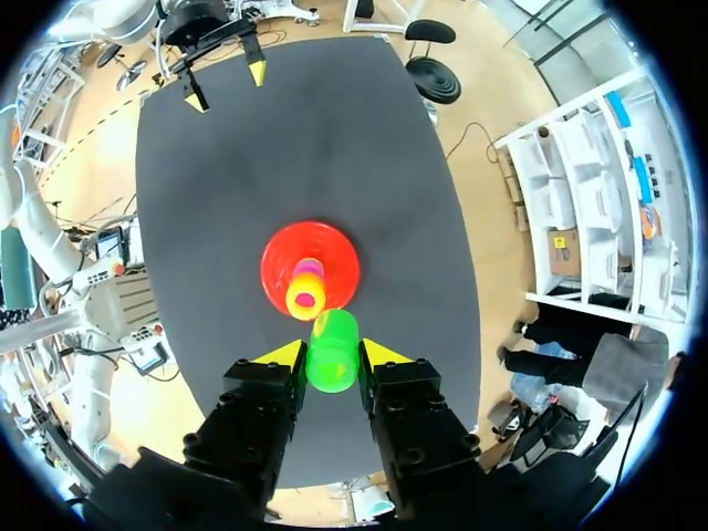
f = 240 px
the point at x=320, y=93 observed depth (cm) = 39.7
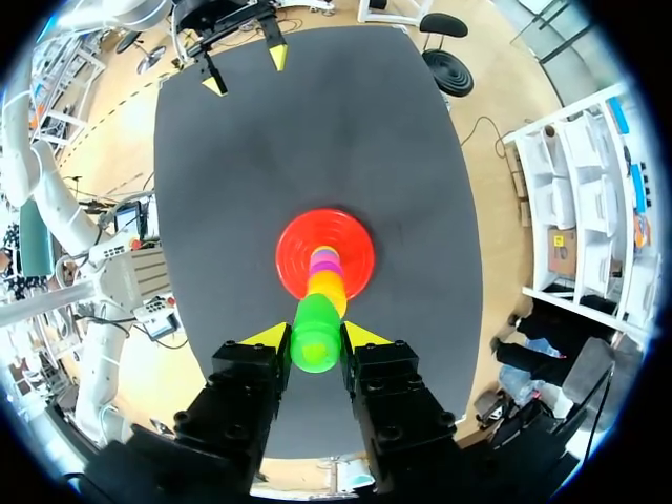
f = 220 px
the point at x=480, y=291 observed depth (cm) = 38.8
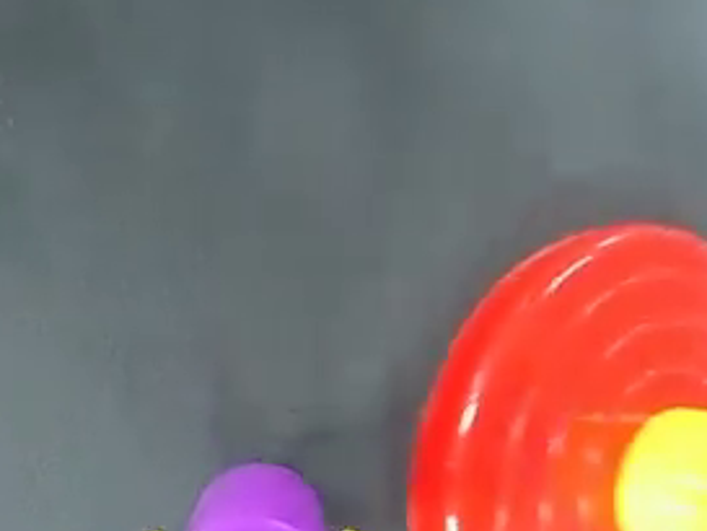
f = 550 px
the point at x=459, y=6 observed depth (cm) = 19.1
